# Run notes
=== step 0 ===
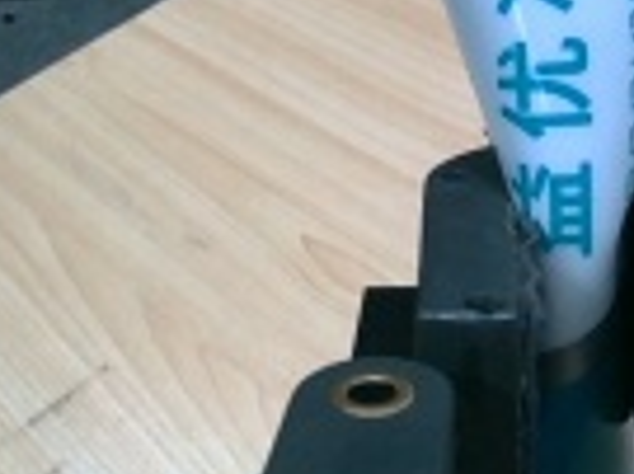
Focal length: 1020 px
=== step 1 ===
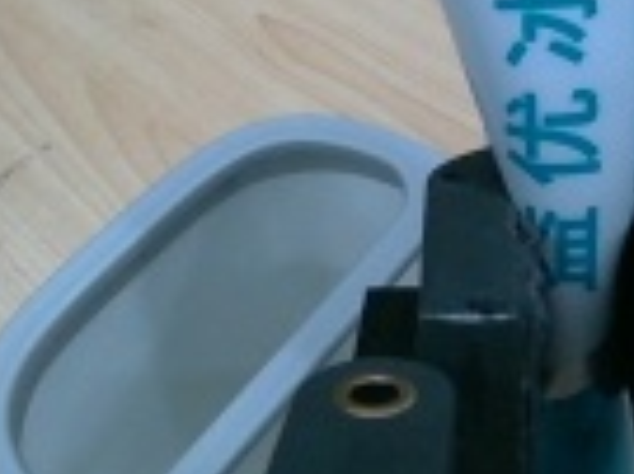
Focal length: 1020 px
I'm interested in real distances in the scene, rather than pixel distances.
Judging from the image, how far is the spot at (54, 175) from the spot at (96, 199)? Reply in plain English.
About 1.7 cm apart.
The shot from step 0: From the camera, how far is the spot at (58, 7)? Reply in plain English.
Around 155.0 cm.
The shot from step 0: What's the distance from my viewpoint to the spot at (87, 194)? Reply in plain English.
Close to 40.6 cm.
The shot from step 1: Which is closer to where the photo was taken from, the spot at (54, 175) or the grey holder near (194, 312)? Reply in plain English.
Looks like the grey holder near (194, 312).
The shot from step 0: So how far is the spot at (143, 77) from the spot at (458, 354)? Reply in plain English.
It comes to 39.1 cm.
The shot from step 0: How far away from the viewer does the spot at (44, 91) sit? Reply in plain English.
It's 45.2 cm away.
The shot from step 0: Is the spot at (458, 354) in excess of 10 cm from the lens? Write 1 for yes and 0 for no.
0
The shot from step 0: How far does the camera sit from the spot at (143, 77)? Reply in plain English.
45.0 cm.
